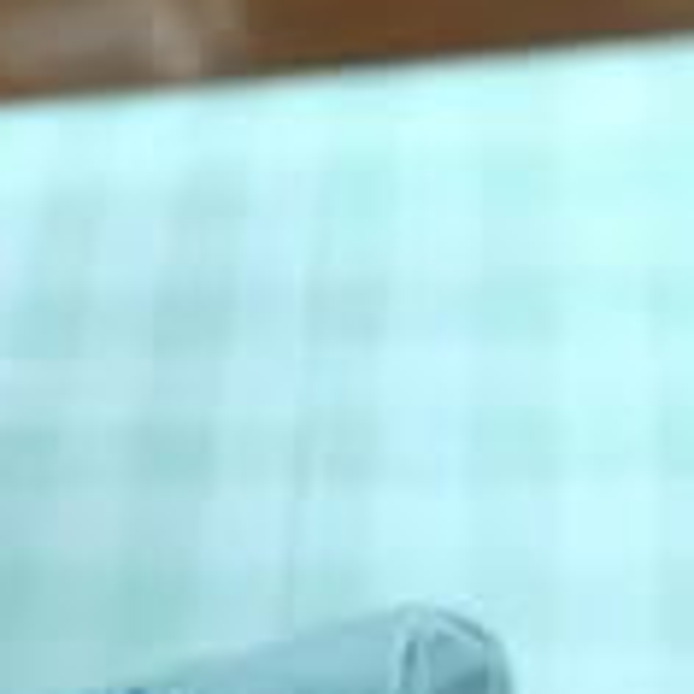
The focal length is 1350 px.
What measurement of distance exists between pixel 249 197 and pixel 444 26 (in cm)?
13.7

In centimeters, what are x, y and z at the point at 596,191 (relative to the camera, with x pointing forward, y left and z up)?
(68.1, -11.8, 7.4)

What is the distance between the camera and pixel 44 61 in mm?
772

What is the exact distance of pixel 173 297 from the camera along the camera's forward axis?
26.94 inches

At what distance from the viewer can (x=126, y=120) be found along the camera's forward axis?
29.59 inches

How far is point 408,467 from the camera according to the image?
2.018 feet

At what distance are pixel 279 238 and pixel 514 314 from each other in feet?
0.416

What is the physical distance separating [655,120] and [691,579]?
242mm

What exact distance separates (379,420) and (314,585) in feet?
0.281

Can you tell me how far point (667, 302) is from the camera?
64.2 cm

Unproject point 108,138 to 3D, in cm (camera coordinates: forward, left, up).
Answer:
(74.8, 13.1, 11.6)

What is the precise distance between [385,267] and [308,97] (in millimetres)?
122

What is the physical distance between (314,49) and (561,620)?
1.129 feet

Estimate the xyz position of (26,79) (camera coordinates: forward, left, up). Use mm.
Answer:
(773, 183, 154)

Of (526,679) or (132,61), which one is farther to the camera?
(132,61)

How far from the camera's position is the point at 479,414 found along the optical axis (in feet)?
2.049

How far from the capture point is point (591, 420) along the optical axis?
615mm

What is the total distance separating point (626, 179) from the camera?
68.2 cm

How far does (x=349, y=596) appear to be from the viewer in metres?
0.587
